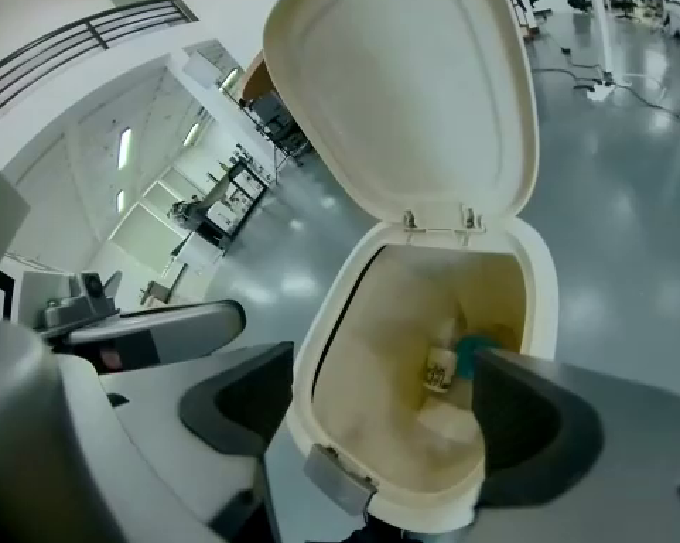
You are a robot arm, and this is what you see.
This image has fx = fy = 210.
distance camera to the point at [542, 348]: 98 millimeters
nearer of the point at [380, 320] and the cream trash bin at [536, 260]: the cream trash bin at [536, 260]
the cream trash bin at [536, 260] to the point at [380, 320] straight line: 199 millimeters
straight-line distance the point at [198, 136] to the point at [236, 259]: 6696 millimeters
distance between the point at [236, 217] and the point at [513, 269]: 3117 millimeters
